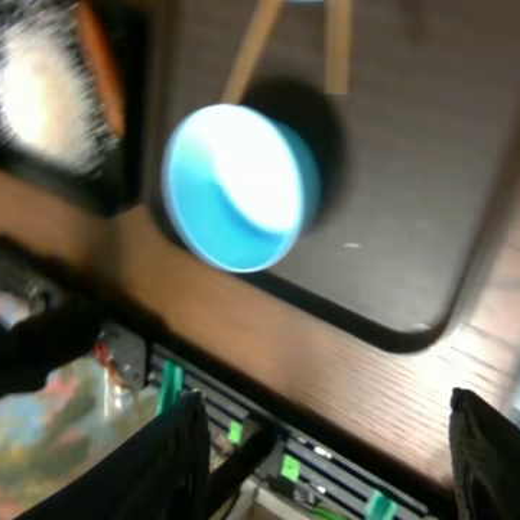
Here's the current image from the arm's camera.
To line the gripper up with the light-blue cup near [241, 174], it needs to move 6.4 cm to the left.
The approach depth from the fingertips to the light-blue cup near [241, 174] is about 29.8 cm.
